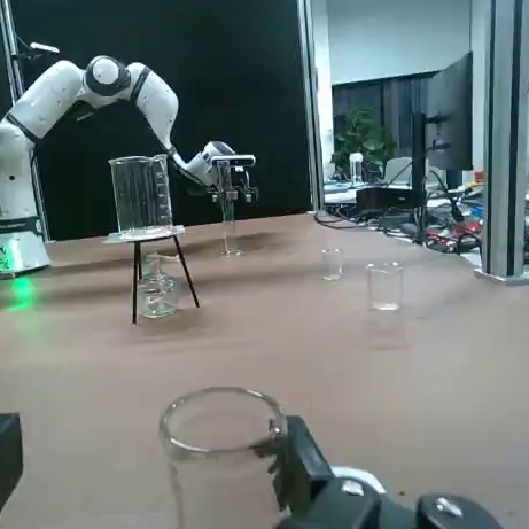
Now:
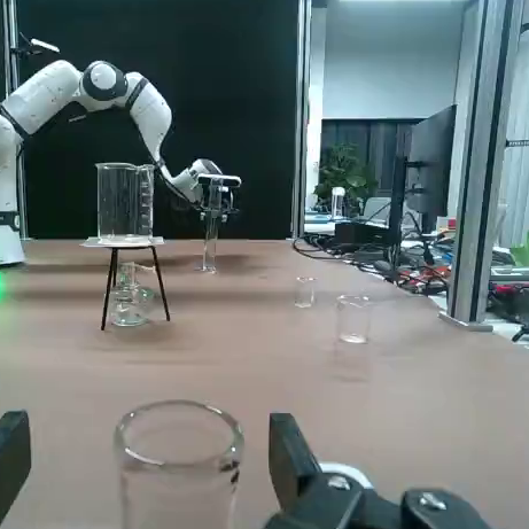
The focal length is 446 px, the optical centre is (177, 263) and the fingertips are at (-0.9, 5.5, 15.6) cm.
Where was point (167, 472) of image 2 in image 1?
[212, 459]
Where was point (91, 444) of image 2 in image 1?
[132, 437]
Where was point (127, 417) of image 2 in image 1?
[170, 408]
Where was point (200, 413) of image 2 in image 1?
[241, 398]
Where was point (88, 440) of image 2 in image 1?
[129, 433]
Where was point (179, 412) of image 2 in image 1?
[220, 399]
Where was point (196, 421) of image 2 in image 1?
[238, 407]
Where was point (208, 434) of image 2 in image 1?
[249, 418]
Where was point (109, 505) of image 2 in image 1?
[157, 494]
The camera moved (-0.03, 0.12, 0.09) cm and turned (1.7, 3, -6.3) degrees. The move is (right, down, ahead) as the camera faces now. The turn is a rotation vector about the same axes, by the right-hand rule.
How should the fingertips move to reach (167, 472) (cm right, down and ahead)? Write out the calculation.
In image 1: (212, 459)
Lens distortion: small
Corrected for the turn = (212, 459) rotated by (-1.7, -3, 6.3) degrees = (166, 476)
Disparity in y = 476 - 472 = 4 px, too small to triangulate
Depth: about 11.5 cm
Right of the camera = (x - centre x) * depth / focal length = (167 - 177) * 11.5 / 446 = -0.3 cm
Down from the camera = (y - centre y) * depth / focal length = (472 - 263) * 11.5 / 446 = 5.4 cm
From the fingertips = (right, down, depth) - fingertips = (-0.3, 5.4, 11.5) - (-0.9, 5.5, 15.6) = (0.6, -0.1, -4.1) cm
If I closed now, would that point be between the fingertips? maybe
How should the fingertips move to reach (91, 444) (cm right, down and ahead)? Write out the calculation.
In image 1: (132, 437)
Lens distortion: small
Corrected for the turn = (132, 437) rotated by (-1.7, -3, 6.3) degrees = (88, 446)
Disparity in x = 88 - 91 = -3 px, too small to triangulate
Depth: about 36.8 cm
Right of the camera: about -7.1 cm
Down from the camera: about 15.1 cm
From the fingertips = (right, down, depth) - fingertips = (-7.1, 15.1, 36.8) - (-0.9, 5.5, 15.6) = (-6.2, 9.6, 21.2) cm
If I closed now, would that point be between the fingertips? no
